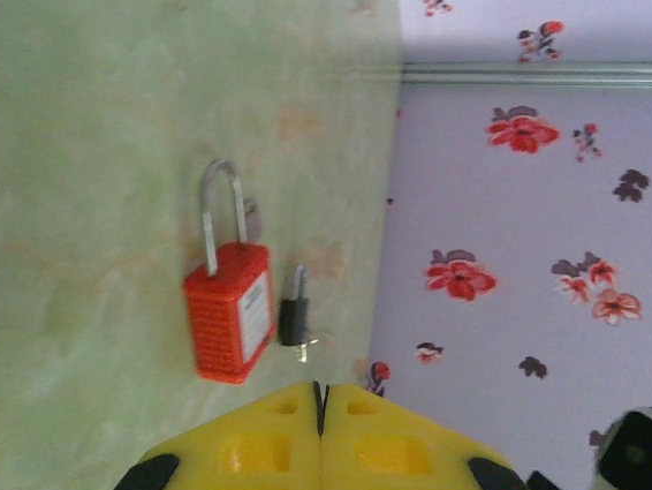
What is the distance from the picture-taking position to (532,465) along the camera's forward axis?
0.715 m

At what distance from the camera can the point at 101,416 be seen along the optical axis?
13.1 cm

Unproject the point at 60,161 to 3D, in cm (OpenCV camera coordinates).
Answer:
(-6.4, -2.0, 10.7)

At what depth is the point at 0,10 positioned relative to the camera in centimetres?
8.9

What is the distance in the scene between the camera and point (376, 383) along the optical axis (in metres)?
0.779

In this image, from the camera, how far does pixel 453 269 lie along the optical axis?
30.77 inches

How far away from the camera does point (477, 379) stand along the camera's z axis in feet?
2.457

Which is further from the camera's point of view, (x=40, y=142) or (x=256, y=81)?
(x=256, y=81)

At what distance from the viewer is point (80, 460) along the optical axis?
0.406 ft

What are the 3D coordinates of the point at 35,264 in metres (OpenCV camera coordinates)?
(-0.068, 0.005, 0.103)

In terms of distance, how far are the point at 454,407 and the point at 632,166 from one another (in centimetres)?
49.1

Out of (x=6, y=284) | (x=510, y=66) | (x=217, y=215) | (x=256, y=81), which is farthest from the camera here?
(x=510, y=66)

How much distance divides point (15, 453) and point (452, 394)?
0.735 m

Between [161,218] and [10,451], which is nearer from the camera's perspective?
[10,451]

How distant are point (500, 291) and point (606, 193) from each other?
235 mm

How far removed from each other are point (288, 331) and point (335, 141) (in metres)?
0.176

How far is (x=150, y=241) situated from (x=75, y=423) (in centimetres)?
5.6

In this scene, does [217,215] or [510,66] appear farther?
[510,66]

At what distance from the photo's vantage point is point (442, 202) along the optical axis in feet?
2.628

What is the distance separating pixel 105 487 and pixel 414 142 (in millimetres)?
772

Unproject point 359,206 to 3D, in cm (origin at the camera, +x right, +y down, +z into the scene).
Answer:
(3.9, -4.4, 52.0)

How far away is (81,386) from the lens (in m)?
0.122

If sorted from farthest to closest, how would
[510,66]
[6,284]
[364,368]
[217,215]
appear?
[510,66]
[364,368]
[217,215]
[6,284]
